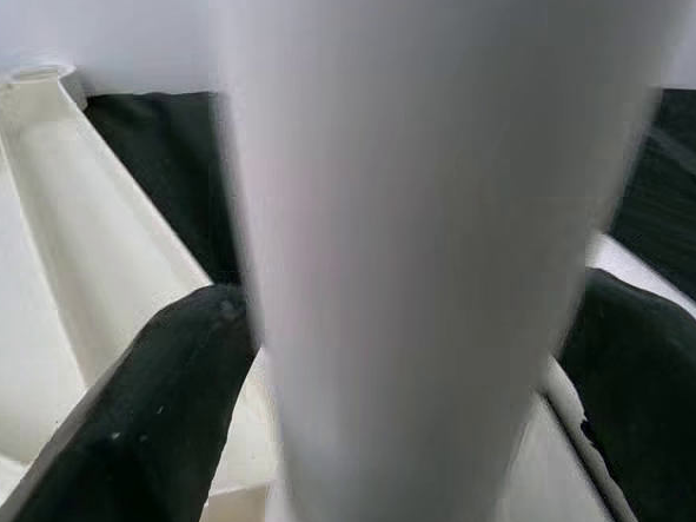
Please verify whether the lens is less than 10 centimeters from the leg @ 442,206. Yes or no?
yes
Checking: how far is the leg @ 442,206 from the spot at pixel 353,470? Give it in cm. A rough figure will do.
About 4 centimeters.
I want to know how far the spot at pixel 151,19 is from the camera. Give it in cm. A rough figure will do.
42 centimeters.
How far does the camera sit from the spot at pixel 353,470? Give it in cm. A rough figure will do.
It's roughly 7 centimeters from the lens.
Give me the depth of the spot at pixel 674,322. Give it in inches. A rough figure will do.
Its depth is about 3 inches.
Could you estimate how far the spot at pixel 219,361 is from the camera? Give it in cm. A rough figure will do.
The spot at pixel 219,361 sits about 7 centimeters away.
